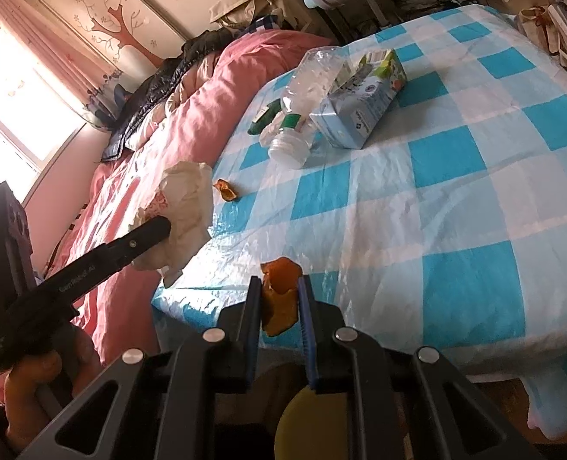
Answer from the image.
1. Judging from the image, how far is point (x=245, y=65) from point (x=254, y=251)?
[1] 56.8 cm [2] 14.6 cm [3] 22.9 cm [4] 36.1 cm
1
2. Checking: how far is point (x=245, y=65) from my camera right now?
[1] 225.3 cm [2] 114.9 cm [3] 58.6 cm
3
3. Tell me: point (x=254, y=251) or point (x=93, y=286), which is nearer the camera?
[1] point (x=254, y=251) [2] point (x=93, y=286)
2
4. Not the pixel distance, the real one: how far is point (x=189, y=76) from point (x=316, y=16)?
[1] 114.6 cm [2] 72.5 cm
2
